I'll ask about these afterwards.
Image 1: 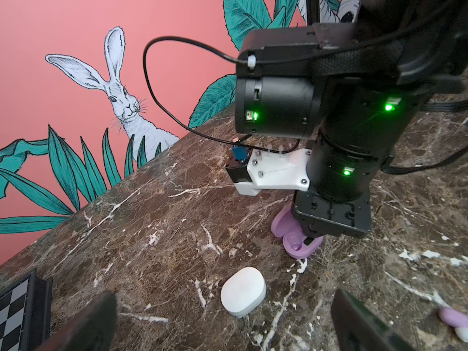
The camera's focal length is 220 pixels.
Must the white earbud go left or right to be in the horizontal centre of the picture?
Left.
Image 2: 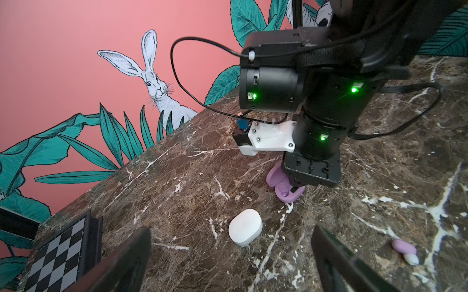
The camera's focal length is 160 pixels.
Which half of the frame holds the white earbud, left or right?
Right.
